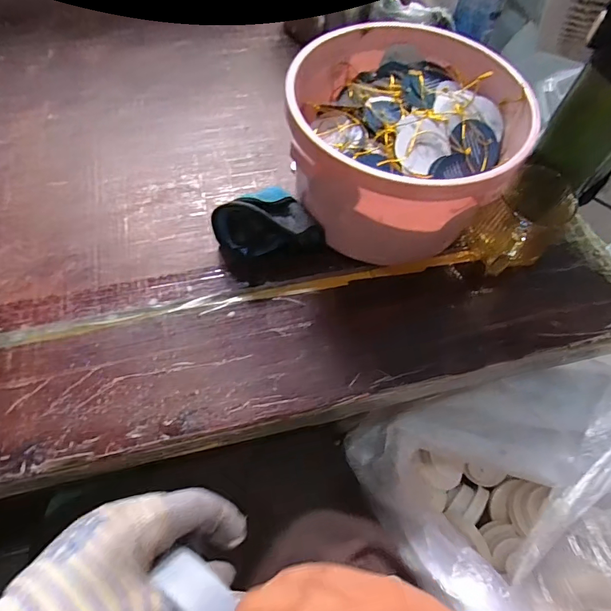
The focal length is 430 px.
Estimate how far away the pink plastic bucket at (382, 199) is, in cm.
44.4
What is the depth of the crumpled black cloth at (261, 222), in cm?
44.4
